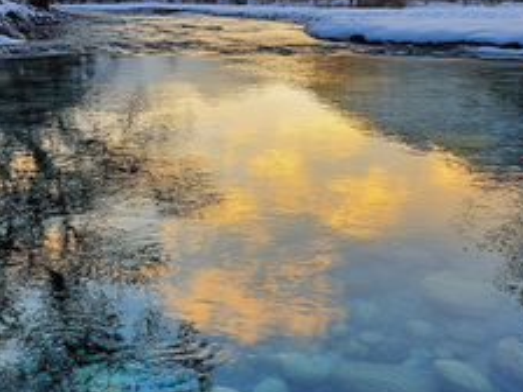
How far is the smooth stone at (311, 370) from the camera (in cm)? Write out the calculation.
Endpoints: (276, 361), (339, 361)
Real span ≈ 19.9 cm
Apparent span = 339 - 276 = 63 px
Focal length ≈ 600 px
Depth = focal length * real span / apparent span = 600 * 19.9 / 63 = 189.5 cm
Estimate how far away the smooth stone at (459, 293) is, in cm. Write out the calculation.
Endpoints: (421, 282), (496, 307)
Real span ≈ 30.8 cm
Apparent span = sqrt((496 - 421)^2 + (307 - 282)^2) = 79 px
Depth = focal length * real span / apparent span = 600 * 30.8 / 79 = 233.9 cm
